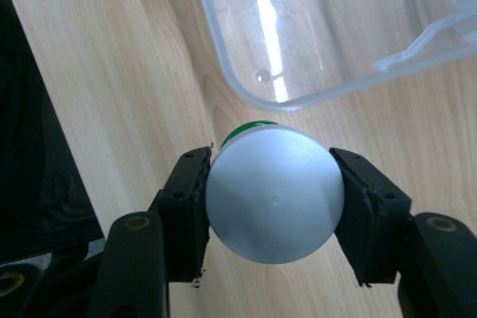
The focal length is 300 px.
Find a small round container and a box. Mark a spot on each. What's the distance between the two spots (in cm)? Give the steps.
Small round container: at (274, 183), depth ≈ 8.4 cm
Box: at (313, 42), depth ≈ 26.1 cm
Offset in the image plane ≈ 11.7 cm
Depth offset = 26.1 − 8.4 = 17.7 cm
Distance = √(offset in the image plane² + depth offset²) = √(11.7² + 17.7²) = 21.2 cm
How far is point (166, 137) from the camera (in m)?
0.264
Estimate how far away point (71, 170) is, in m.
0.344
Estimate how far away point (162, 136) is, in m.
0.264
